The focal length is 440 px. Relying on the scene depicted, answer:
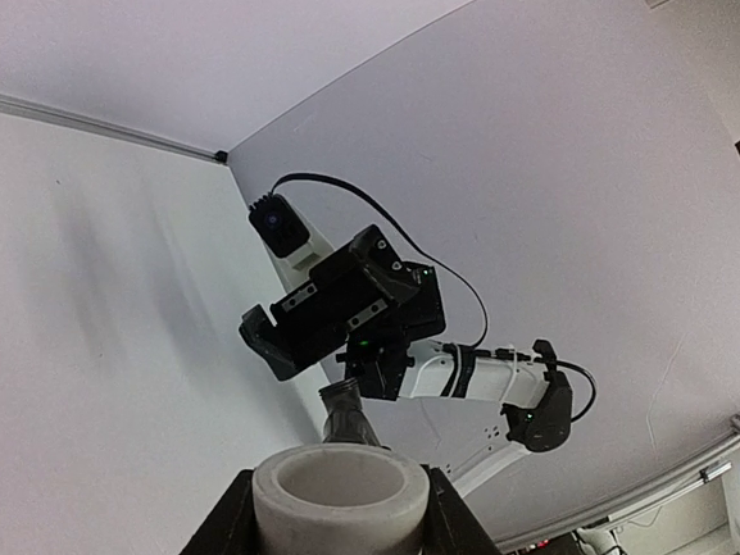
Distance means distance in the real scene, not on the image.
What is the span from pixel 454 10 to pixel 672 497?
129.21 inches

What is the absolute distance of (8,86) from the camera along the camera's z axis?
39.0 centimetres

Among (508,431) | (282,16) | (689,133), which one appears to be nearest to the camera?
(508,431)

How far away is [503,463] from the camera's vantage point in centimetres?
56.3

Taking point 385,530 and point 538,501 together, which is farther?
point 538,501

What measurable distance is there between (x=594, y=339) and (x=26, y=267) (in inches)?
34.82

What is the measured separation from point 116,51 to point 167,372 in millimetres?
440

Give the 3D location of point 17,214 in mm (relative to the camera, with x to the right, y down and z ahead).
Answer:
(-385, -66, 366)

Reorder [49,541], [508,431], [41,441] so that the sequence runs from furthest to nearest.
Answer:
[508,431]
[41,441]
[49,541]

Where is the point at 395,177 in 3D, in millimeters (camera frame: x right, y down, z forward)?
(51, -195, 838)

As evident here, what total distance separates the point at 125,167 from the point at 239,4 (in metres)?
0.30

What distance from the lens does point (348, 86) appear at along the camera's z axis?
2.789ft

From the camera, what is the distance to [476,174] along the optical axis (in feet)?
2.61

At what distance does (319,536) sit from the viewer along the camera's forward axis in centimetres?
7.0

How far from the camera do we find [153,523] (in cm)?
36.2

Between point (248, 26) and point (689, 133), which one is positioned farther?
point (689, 133)

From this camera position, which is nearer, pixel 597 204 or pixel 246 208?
pixel 597 204

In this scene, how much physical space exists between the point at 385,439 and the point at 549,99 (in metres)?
0.76

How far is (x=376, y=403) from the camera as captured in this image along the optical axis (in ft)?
2.86

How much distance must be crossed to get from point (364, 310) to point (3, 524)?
0.36 meters

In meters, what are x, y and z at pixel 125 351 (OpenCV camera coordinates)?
(-0.280, 0.088, 0.443)

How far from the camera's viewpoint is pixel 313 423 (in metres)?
0.74

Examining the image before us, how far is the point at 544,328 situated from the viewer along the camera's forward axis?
0.78 meters
